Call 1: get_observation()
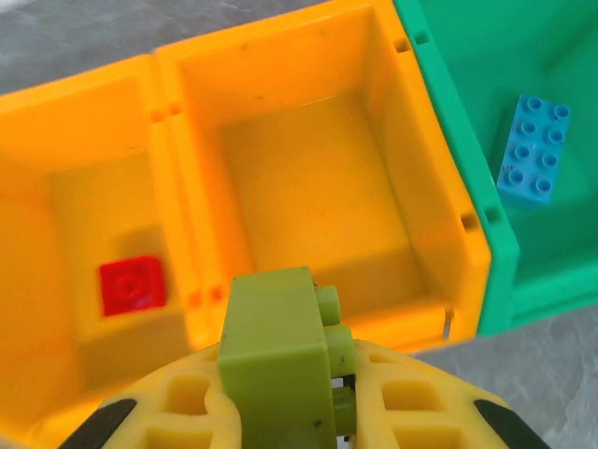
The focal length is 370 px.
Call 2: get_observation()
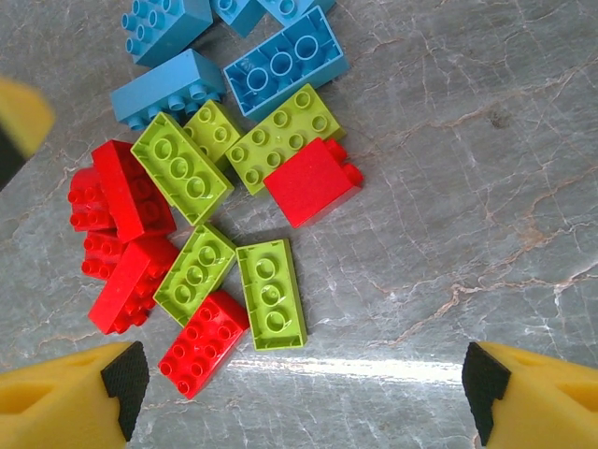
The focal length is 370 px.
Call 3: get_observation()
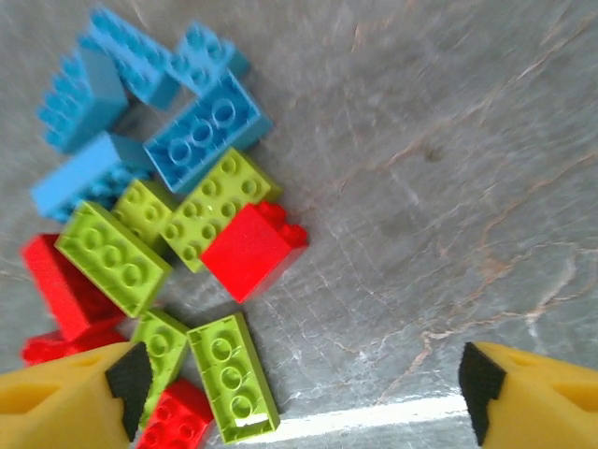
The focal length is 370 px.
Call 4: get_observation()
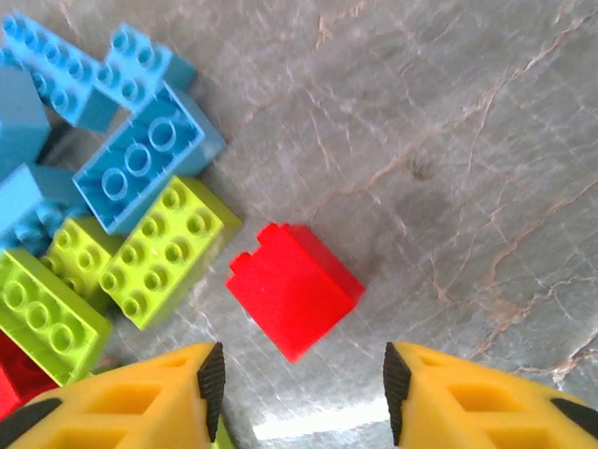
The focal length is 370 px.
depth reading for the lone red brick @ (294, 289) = 5.1 inches
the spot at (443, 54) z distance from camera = 5.7 inches
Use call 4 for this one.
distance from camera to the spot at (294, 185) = 6.3 inches
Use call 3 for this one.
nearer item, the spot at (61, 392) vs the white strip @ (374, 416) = The spot at (61, 392)
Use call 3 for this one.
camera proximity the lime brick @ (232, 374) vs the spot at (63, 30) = The lime brick @ (232, 374)
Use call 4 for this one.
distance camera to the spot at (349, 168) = 6.1 inches
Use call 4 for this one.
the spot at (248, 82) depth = 6.6 inches
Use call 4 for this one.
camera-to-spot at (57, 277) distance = 6.6 inches
